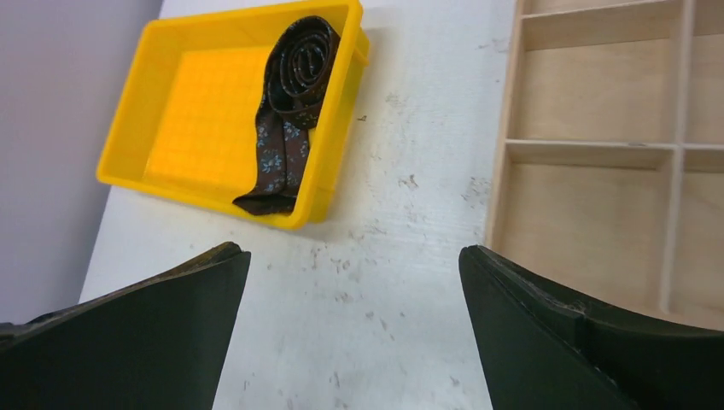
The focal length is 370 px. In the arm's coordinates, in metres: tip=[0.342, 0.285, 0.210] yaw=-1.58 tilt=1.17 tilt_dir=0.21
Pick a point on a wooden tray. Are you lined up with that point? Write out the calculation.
Wooden tray: at (607, 213)
Where the gripper would land, going straight down: (460, 275)
Offset right in the picture ≈ 0.118 m
Offset up in the picture ≈ 0.044 m
Picture right, in the arm's axes = (cos(yaw), sin(yaw)) = (cos(-1.58), sin(-1.58)) = (-0.009, -1.000)
Picture up, in the arm's axes = (-sin(yaw), cos(yaw)) = (1.000, -0.009)
Move = offset right × picture right + offset up × picture up = 0.118 × (-0.009, -1.000) + 0.044 × (1.000, -0.009) = (0.043, -0.118) m
New position = tip + move = (0.342, 0.285) + (0.043, -0.118) = (0.385, 0.167) m
Distance to move = √(0.043² + (-0.118)²) = 0.126 m
Lined up (within 0.02 m)? 0.126 ≥ 0.02, so no
